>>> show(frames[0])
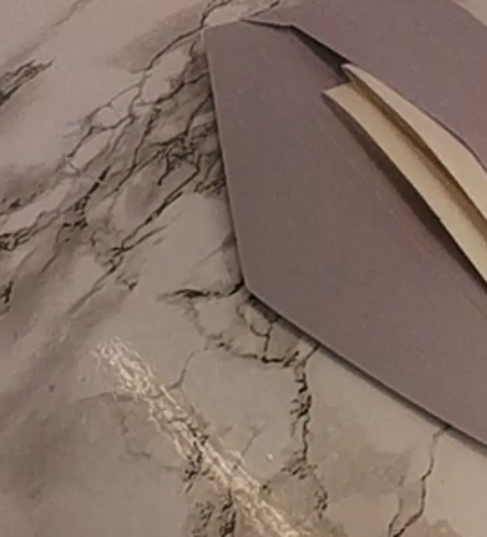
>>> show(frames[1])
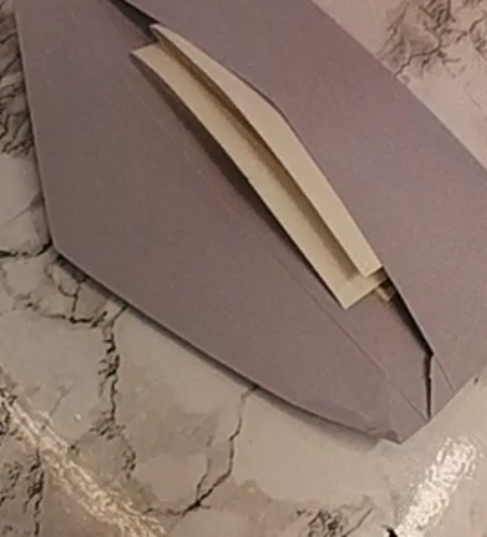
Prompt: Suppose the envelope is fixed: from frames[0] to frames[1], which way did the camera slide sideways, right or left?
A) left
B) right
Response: B)

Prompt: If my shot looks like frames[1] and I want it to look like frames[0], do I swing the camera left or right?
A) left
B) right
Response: A)

